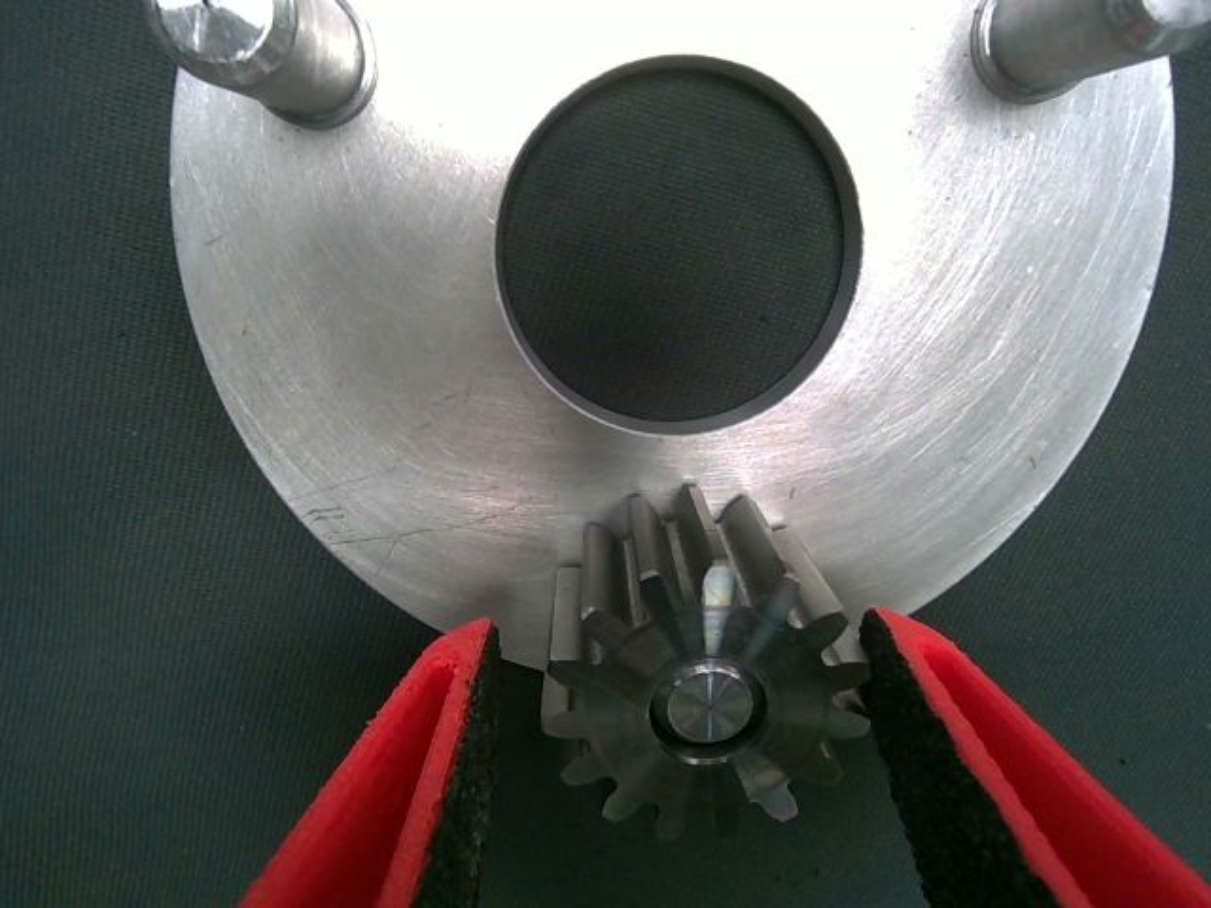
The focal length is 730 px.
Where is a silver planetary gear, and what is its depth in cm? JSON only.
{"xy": [704, 672], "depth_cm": 8.8}
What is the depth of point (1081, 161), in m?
0.10
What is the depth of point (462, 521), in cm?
11.3
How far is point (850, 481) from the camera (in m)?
0.11
